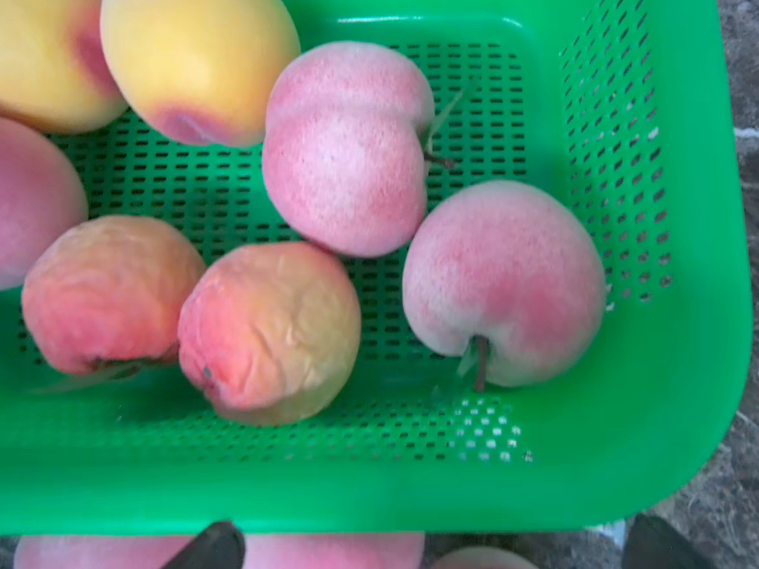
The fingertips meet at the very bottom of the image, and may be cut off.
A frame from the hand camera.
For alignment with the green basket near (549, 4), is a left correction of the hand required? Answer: no
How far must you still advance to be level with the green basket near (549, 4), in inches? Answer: 8.2 in
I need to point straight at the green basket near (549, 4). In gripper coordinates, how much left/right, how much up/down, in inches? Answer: 2.3 in to the right, then 4.4 in up
